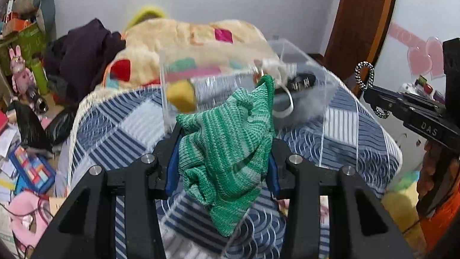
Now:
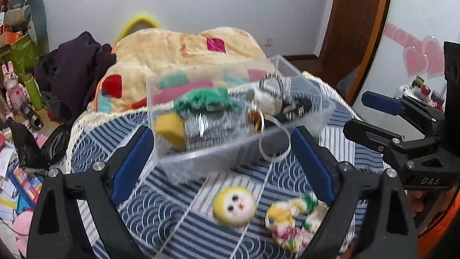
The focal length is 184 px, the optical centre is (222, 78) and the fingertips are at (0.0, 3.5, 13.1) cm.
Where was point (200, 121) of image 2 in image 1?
[210, 85]
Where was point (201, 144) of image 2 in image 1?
[211, 106]
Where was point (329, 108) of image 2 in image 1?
[334, 85]
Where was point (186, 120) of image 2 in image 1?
[197, 85]
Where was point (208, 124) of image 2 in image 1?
[218, 88]
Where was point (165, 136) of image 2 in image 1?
[176, 103]
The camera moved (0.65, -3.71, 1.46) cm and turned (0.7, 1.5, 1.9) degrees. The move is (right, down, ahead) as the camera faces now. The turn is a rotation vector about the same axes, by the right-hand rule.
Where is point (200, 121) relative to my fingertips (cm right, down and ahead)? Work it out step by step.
In image 1: (210, 85)
Lens distortion: small
Corrected for the turn = (210, 85) rotated by (-0.7, -1.5, -1.9) degrees = (205, 88)
Disparity in y = 88 − 121 = -33 px
Pixels from centre = 88 − 78 = 10 px
Depth = (focal length × move down − pixels from centre × move ahead) ÷ disparity = (184 × (-3.71) − 10 × 1.46) ÷ (-33) = (-682.64 − 14.6) ÷ (-33) = -697.24 ÷ (-33) = 21.1 cm
Right of the camera ≈ -2.6 cm
Down from the camera ≈ 5.1 cm
From the fingertips = (right, down, depth) − fingertips = (-2.6, 5.1, 21.1) − (0.0, 3.5, 13.1) = (-2.6, 1.6, 8.0) cm
Would the fingertips close on that exact spot? no
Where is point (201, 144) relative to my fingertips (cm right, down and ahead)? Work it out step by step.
In image 1: (211, 106)
Lens distortion: too large to triangulate
Depth ≈ 20.1 cm
Right of the camera ≈ -2.4 cm
Down from the camera ≈ 7.7 cm
From the fingertips = (right, down, depth) − fingertips = (-2.4, 7.7, 20.1) − (0.0, 3.5, 13.1) = (-2.4, 4.2, 7.0) cm
Would the fingertips close on that exact spot? no
